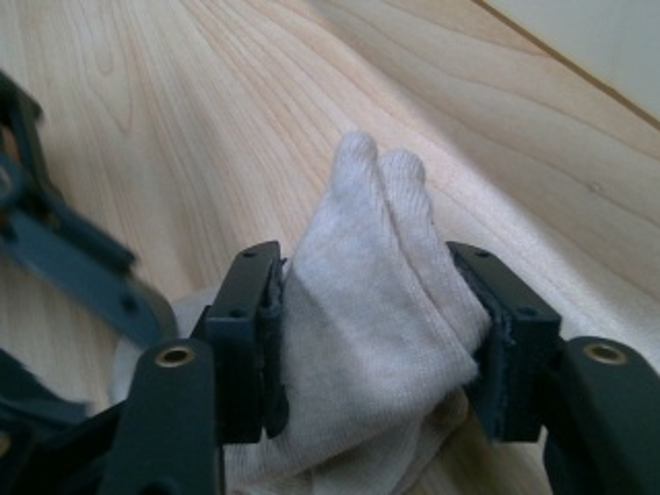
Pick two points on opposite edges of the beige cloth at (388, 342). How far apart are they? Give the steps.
Physical size ≈ 3.4 cm
Edges: (285, 307), (475, 373)
Size in pixels = √((475 − 285)² + (373 − 307)²) = 201 px
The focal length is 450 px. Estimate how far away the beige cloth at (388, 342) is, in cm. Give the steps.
Distance = focal length × physical size / size in pixels = 450 × 3.4 / 201 = 7.6 cm
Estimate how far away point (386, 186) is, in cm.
8.2
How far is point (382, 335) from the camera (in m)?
0.074
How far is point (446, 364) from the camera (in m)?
0.069
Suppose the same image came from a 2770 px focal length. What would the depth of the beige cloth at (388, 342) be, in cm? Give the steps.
Distance = focal length × physical size / size in pixels = 2770 × 3.4 / 201 = 46.9 cm
